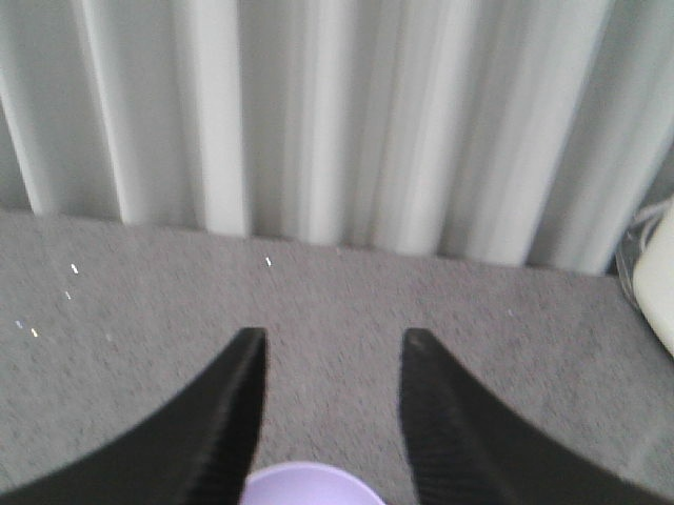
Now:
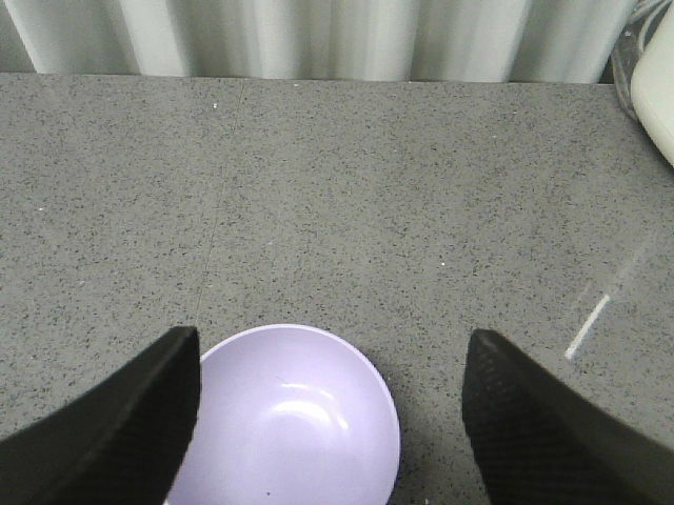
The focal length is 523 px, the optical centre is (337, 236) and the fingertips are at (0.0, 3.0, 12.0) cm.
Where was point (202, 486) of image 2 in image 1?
out of view
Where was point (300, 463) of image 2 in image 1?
out of view
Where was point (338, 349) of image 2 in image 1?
[359, 494]
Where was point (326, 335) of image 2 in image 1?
[349, 478]
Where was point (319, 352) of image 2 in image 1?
[342, 496]
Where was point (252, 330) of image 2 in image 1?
[280, 468]
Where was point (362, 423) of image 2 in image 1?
out of view
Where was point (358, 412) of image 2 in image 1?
out of view
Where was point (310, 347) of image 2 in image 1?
[334, 490]
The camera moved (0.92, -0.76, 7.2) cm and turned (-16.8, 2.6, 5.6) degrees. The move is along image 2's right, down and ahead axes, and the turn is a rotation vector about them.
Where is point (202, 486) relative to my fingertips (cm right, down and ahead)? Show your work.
Same point in image 1: out of view, so can't triangulate
Depth ≈ 29.8 cm
Right of the camera = (x - centre x) · depth / focal length = (202 - 337) · 29.8 / 523 = -7.7 cm
Down from the camera = (y - centre y) · depth / focal length = (486 - 236) · 29.8 / 523 = 14.2 cm
Offset = (right, down, depth) - fingertips = (-7.7, 14.2, 29.8) - (0.0, 3.0, 12.0) = (-7.7, 11.2, 17.8) cm
Is that point where the fingertips would close? no
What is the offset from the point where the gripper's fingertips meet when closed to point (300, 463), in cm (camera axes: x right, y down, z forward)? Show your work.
Same point in image 1: out of view, so can't triangulate
Depth ≈ 32.6 cm
Right of the camera = (x - centre x) · depth / focal length = (300 - 337) · 32.6 / 523 = -2.3 cm
Down from the camera = (y - centre y) · depth / focal length = (463 - 236) · 32.6 / 523 = 14.1 cm
Offset = (right, down, depth) - fingertips = (-2.3, 14.1, 32.6) - (0.0, 3.0, 12.0) = (-2.3, 11.1, 20.6) cm
Is that point where the fingertips would close? no
